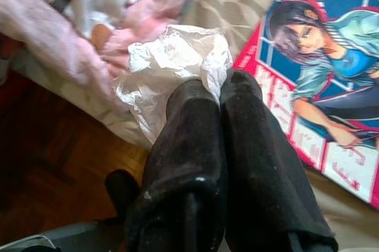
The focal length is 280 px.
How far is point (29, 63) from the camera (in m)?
0.306
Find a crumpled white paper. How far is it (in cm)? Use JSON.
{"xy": [170, 57], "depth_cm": 9.8}
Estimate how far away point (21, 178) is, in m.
0.847
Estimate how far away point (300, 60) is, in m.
0.239
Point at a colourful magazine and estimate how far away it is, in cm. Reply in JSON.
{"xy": [348, 103], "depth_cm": 23.4}
